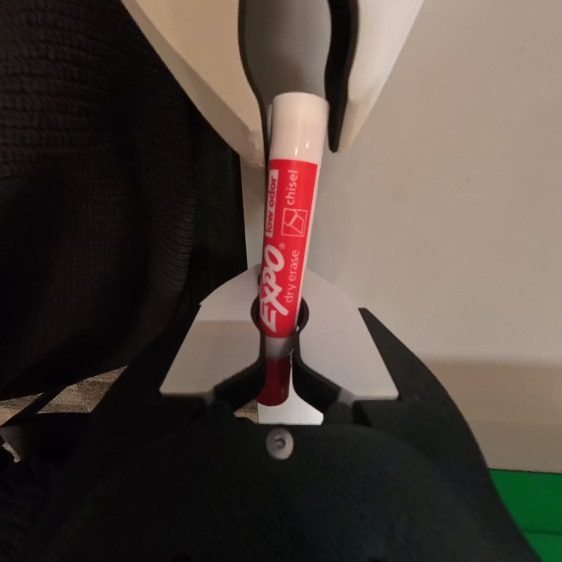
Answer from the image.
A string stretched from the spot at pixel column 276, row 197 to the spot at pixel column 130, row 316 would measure 194 millimetres.
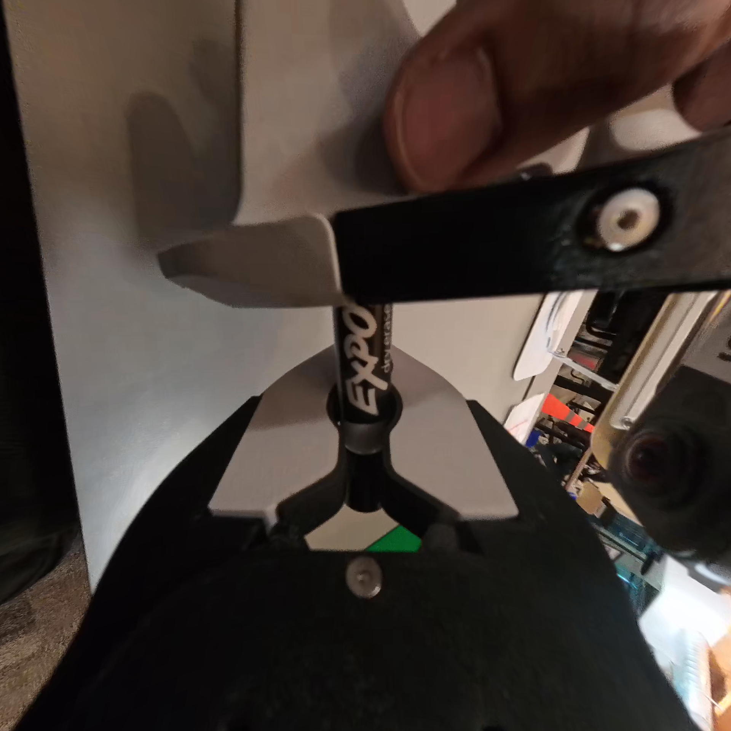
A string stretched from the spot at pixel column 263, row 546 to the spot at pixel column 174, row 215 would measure 117 millimetres.
